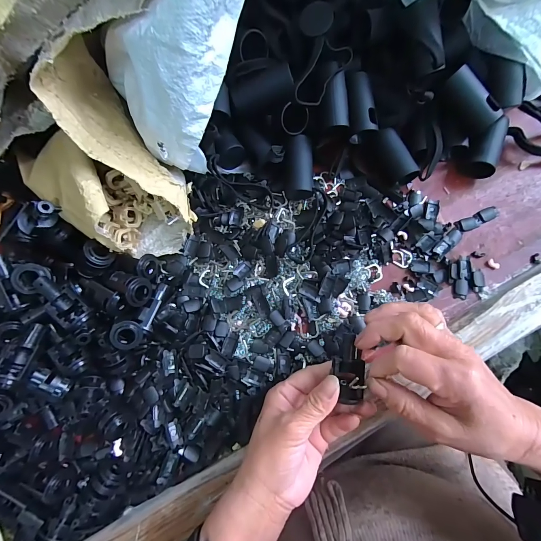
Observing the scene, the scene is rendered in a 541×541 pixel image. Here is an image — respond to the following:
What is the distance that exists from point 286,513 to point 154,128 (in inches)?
12.60

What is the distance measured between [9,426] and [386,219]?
0.43 m

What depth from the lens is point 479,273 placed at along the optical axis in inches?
12.28

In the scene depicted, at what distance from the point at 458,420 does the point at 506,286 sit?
0.18 meters

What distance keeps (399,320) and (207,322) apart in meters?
0.18

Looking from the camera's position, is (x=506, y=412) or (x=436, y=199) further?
(x=436, y=199)

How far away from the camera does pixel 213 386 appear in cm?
28.5

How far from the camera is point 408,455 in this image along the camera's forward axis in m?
0.35

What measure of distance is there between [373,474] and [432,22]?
452 mm

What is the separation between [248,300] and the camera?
309 mm

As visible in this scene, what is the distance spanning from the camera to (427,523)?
27.2 centimetres

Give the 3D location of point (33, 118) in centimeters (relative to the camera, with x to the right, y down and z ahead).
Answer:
(-20.7, -13.3, 26.1)

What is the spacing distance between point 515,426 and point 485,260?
0.18 metres

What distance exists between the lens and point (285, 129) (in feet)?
0.99

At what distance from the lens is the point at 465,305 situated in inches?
12.14

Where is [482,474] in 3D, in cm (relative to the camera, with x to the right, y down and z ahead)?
(24.5, 23.6, 34.7)

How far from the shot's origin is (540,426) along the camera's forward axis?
0.655ft

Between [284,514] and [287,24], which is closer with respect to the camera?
[284,514]

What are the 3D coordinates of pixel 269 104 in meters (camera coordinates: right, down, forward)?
(-0.001, -0.164, 0.296)

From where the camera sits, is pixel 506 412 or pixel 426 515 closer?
pixel 506 412

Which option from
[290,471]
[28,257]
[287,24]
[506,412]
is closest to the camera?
[506,412]

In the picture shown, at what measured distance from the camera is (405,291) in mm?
311

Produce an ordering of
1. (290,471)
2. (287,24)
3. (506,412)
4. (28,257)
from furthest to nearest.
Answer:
(28,257), (287,24), (290,471), (506,412)
